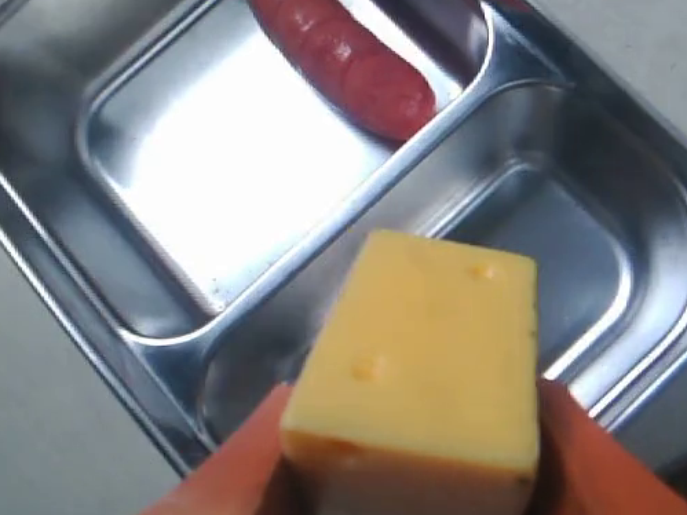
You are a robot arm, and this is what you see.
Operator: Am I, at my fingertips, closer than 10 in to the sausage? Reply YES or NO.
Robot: YES
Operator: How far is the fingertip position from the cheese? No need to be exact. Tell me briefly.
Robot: Around 1 in, I'd say.
